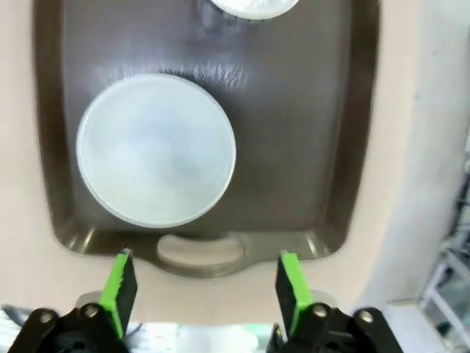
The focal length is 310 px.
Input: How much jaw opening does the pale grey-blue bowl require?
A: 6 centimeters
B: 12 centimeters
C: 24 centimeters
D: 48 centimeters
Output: B
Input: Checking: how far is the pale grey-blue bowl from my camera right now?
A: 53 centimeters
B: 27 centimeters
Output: B
